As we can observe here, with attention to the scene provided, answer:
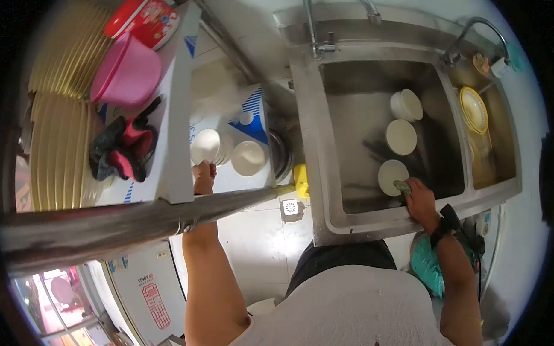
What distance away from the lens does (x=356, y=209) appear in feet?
1.47

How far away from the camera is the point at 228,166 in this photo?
59.3 cm

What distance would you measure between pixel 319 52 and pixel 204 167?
46.2cm

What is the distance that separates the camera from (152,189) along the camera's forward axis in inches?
7.64

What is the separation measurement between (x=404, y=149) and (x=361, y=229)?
34.9cm

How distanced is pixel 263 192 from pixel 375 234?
30.7 centimetres

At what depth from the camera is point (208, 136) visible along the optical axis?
1.801 feet

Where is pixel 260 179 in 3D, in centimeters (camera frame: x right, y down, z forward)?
(-5.4, 2.0, 62.0)

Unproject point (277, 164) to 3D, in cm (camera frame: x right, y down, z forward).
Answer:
(0.4, -4.4, 92.1)

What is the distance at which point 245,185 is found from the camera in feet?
1.96

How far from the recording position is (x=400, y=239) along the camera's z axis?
1.18 meters

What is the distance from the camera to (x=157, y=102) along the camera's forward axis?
0.655ft

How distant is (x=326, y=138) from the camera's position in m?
0.43

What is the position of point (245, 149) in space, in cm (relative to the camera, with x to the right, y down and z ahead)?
(-10.4, -7.8, 59.9)

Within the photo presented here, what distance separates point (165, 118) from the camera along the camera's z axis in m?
0.19
